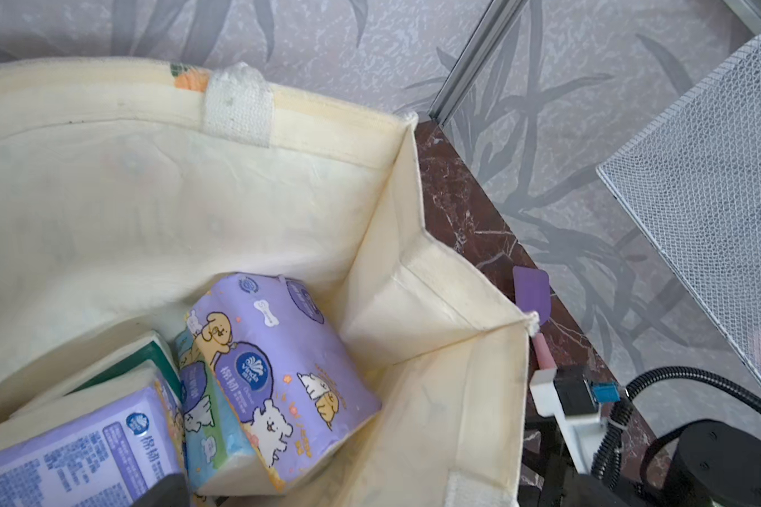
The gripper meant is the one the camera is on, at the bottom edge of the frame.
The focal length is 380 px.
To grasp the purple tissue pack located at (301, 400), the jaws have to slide left.
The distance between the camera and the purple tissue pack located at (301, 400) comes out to 24.3 centimeters.
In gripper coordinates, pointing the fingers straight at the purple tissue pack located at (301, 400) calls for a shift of 5.2 centimeters left and 8.5 centimeters down.
